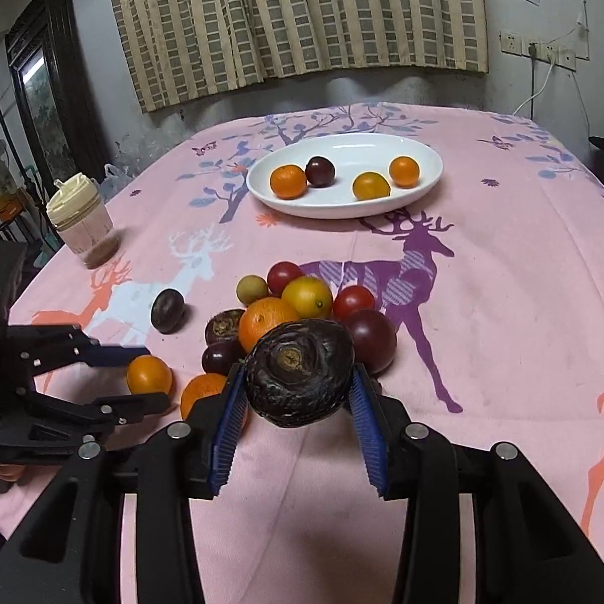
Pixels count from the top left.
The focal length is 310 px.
Slicing the image top to bottom at a point between the dark wrinkled fruit at (300, 372) and the lidded cup at (79, 224), would the dark wrinkled fruit at (300, 372) be in the left or right half?
Right.

If the two were slid sideways, each keeping its distance from the camera, until they overlapped in the picture, which of the dark wrinkled fruit at (300, 372) or the lidded cup at (79, 224) would be partly hidden?
The lidded cup.

Which way should I slide the picture under the crop box to centre the lidded cup at (79, 224), left or right?
Right.

For a time-of-flight sensor at the lens, would the dark wrinkled fruit at (300, 372) or the lidded cup at (79, 224) return its echo later? Answer the lidded cup at (79, 224) or the dark wrinkled fruit at (300, 372).
The lidded cup.

